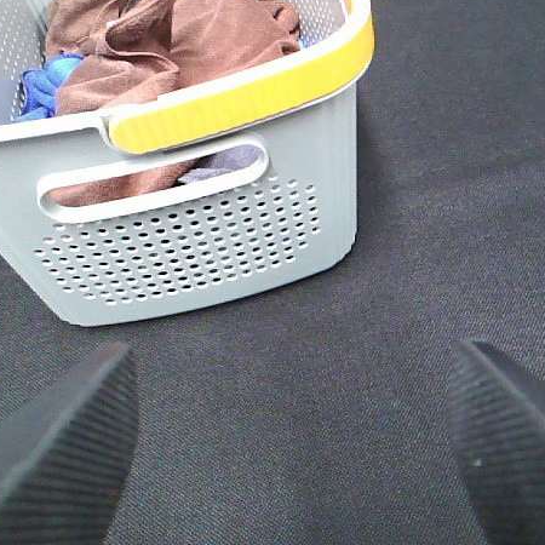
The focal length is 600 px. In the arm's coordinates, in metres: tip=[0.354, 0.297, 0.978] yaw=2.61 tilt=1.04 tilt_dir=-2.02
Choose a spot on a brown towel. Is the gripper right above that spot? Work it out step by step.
Brown towel: pixel (190, 30)
Where the gripper would land: below the image
Gap right in the image ≈ -0.103 m
Gap up in the image ≈ 0.392 m
Image right, in the arm's axes = (cos(yaw), sin(yaw)) = (cos(2.61), sin(2.61)) = (-0.862, 0.507)
Image up, in the arm's axes = (-sin(yaw), cos(yaw)) = (-0.507, -0.862)
Move = gap right × image right + gap up × image up = -0.103 × (-0.862, 0.507) + 0.392 × (-0.507, -0.862) = (-0.110, -0.390) m
Goal = tip + move = (0.354, 0.297) + (-0.110, -0.390) = (0.244, -0.093) m
Distance to move = √((-0.110)² + (-0.390)²) = 0.405 m
Lined up (within 0.02 m)? 0.405 ≥ 0.02, so no
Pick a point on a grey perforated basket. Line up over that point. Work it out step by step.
Grey perforated basket: pixel (198, 256)
Where the gripper would land: below the image
Gap right in the image ≈ -0.079 m
Gap up in the image ≈ 0.169 m
Image right, in the arm's axes = (cos(yaw), sin(yaw)) = (cos(2.61), sin(2.61)) = (-0.862, 0.507)
Image up, in the arm's axes = (-sin(yaw), cos(yaw)) = (-0.507, -0.862)
Move = gap right × image right + gap up × image up = -0.079 × (-0.862, 0.507) + 0.169 × (-0.507, -0.862) = (-0.018, -0.186) m
Goal = tip + move = (0.354, 0.297) + (-0.018, -0.186) = (0.336, 0.111) m
Distance to move = √((-0.018)² + (-0.186)²) = 0.187 m
Lined up before moving (within 0.02 m)? 0.187 ≥ 0.02, so no
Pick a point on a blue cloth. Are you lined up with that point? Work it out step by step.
Blue cloth: pixel (42, 85)
Where the gripper would land: below the image
Gap right in the image ≈ -0.220 m
Gap up in the image ≈ 0.340 m
Image right, in the arm's axes = (cos(yaw), sin(yaw)) = (cos(2.61), sin(2.61)) = (-0.862, 0.507)
Image up, in the arm's axes = (-sin(yaw), cos(yaw)) = (-0.507, -0.862)
Move = gap right × image right + gap up × image up = -0.220 × (-0.862, 0.507) + 0.340 × (-0.507, -0.862) = (0.017, -0.405) m
Goal = tip + move = (0.354, 0.297) + (0.017, -0.405) = (0.371, -0.108) m
Distance to move = √(0.017² + (-0.405)²) = 0.405 m
Lined up (within 0.02 m)? 0.405 ≥ 0.02, so no
